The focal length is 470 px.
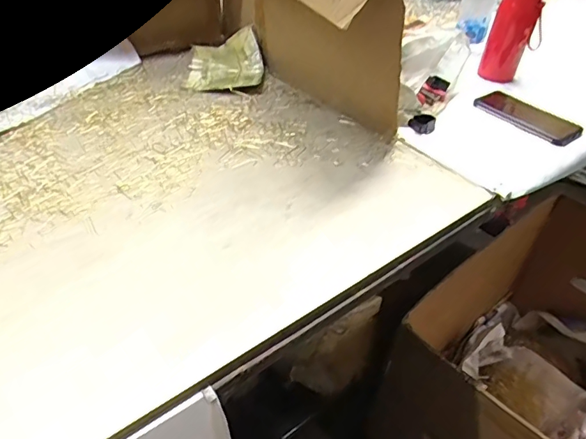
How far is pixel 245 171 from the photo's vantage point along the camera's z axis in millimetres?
640

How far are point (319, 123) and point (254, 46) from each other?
0.27m

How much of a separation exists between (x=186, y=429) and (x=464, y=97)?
922mm

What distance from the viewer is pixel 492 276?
1.31 metres

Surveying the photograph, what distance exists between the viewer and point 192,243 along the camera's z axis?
530mm

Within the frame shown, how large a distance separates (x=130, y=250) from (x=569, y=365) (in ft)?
3.84

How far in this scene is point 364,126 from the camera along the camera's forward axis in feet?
2.42

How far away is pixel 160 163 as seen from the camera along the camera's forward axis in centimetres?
65.5

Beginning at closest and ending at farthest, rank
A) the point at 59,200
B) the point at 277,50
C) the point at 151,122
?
the point at 59,200
the point at 151,122
the point at 277,50

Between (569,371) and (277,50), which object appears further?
(569,371)

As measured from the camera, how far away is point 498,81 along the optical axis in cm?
94.8

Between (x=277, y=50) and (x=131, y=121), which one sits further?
(x=277, y=50)

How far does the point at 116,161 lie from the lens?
65.5 centimetres

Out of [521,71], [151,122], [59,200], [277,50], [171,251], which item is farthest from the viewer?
[521,71]

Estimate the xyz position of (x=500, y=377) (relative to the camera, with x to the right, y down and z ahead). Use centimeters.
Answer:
(49.6, 37.9, 113.0)

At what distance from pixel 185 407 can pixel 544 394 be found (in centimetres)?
105.2

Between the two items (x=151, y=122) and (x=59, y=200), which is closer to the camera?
(x=59, y=200)

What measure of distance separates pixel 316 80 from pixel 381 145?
19.1 cm

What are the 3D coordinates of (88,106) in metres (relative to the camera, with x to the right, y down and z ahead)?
(-0.340, -0.188, 0.784)

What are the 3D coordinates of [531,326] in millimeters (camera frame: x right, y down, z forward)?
(643, 288, 1272)

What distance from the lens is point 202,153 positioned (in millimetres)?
682

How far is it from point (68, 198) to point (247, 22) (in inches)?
22.45

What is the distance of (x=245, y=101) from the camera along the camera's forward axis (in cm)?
80.6
